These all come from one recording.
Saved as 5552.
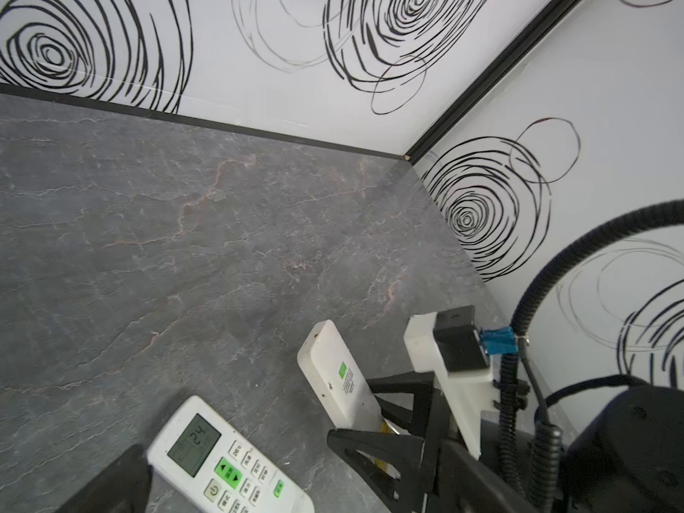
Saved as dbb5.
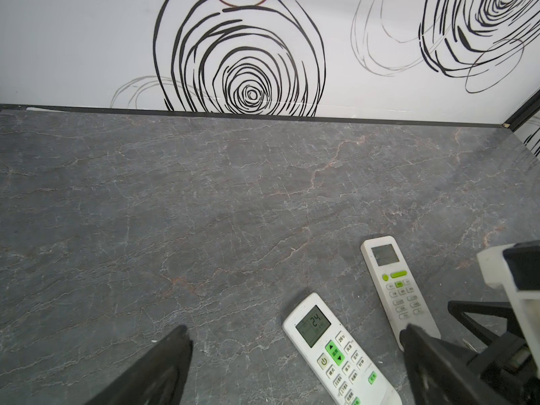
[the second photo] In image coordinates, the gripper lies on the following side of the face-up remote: left.
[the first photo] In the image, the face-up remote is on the left.
